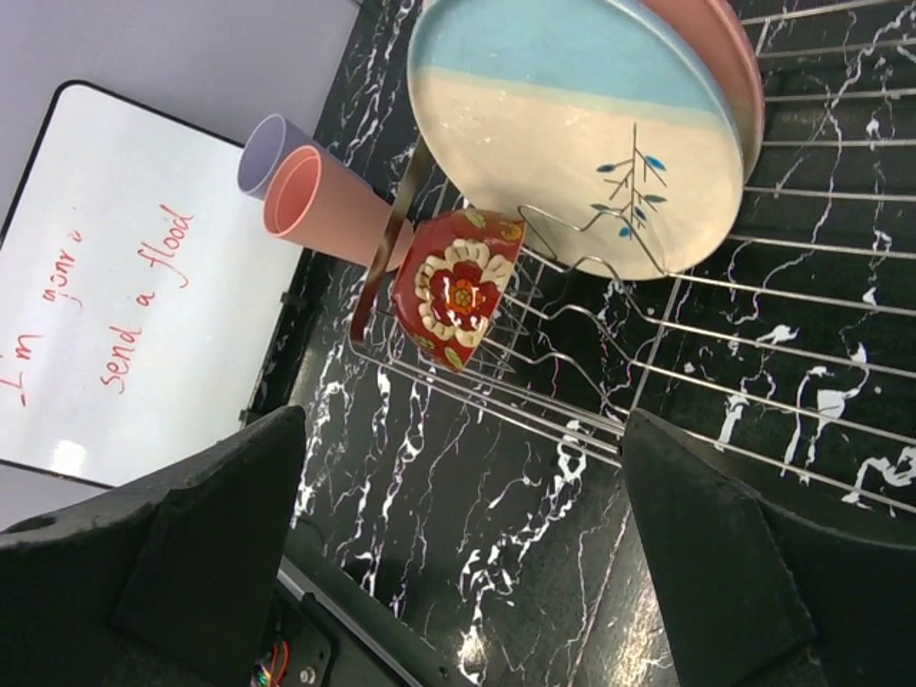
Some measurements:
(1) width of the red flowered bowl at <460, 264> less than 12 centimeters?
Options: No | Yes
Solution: Yes
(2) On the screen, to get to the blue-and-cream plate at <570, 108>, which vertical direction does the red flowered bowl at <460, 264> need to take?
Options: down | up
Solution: up
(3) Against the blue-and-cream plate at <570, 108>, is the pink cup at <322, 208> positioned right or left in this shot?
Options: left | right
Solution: left
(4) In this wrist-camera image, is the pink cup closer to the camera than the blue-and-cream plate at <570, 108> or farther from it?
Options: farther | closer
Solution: farther
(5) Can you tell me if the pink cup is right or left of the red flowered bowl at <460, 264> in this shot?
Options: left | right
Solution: left
